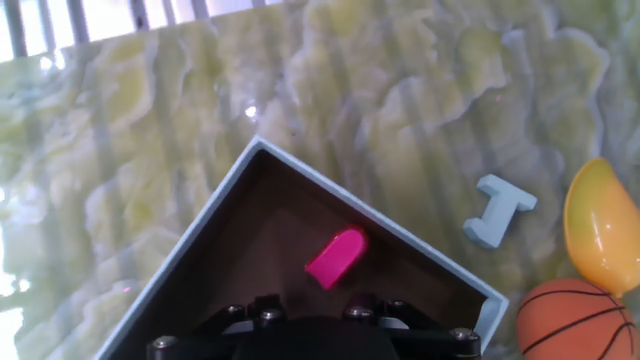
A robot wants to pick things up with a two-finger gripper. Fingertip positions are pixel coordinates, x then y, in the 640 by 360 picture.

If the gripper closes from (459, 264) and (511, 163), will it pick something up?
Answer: Yes

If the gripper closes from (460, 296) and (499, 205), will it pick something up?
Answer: No

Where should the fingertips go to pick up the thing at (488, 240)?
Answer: [[476, 161], [505, 262]]

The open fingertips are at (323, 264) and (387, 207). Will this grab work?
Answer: No

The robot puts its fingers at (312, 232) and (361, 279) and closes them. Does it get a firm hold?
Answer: Yes

